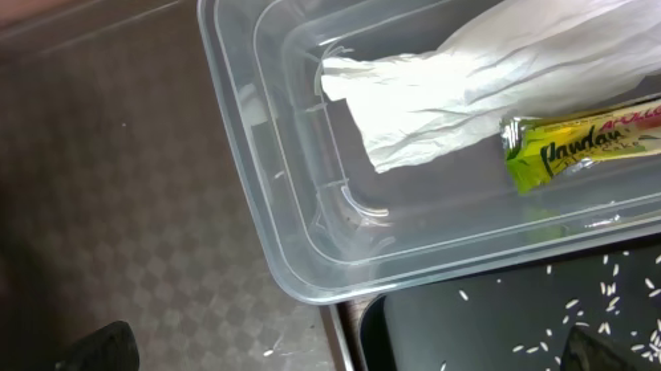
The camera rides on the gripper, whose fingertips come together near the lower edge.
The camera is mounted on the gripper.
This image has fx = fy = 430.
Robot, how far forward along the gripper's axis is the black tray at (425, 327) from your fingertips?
13.5 centimetres.
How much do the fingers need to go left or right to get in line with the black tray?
4.9 centimetres right.
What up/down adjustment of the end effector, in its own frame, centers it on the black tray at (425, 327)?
10.5 centimetres down.
